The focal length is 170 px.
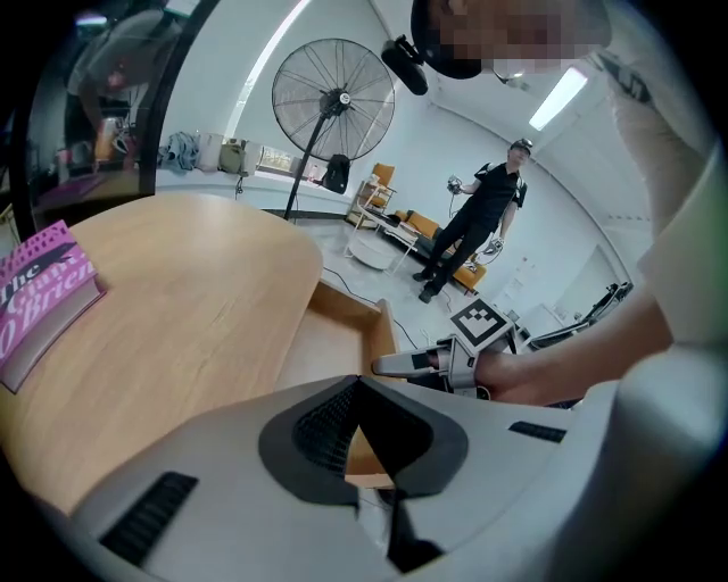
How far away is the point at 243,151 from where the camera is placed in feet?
2.845

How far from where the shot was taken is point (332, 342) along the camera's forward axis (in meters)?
0.348

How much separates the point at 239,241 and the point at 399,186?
10.730 feet

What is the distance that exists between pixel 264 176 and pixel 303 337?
1.503 metres

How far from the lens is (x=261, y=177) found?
43.95 inches

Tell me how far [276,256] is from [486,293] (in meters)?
3.543

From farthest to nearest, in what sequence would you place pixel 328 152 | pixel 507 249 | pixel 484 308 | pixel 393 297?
pixel 507 249, pixel 393 297, pixel 328 152, pixel 484 308

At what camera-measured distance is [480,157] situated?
213.0 centimetres

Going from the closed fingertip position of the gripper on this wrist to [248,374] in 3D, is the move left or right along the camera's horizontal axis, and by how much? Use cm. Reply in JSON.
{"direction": "left", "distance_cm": 10.6}

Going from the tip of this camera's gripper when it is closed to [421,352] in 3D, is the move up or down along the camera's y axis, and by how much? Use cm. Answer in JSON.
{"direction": "down", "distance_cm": 2.5}

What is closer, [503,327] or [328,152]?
[503,327]

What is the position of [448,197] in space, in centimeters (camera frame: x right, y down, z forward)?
(155.2, -160.8, 258.5)

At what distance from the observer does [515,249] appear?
233.5cm

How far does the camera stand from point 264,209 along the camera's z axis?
1354 mm

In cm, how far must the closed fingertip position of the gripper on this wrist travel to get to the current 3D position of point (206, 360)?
14.4

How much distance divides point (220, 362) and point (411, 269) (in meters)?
2.156

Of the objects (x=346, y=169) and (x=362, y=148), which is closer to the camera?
(x=362, y=148)

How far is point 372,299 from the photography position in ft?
3.853

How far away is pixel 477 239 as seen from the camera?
4.403 ft

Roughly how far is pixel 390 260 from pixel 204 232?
1.437 meters

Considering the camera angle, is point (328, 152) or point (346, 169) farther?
point (346, 169)

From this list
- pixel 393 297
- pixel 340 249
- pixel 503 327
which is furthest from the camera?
pixel 340 249

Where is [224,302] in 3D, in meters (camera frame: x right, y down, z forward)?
(-0.155, 0.016, 0.169)

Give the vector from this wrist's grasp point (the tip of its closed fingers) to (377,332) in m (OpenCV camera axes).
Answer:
(0.033, 0.048, 0.283)

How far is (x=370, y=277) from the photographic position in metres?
1.413

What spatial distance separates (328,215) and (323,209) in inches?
6.16

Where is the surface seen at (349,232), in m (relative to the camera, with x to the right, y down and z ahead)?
(-0.129, -0.763, 2.229)
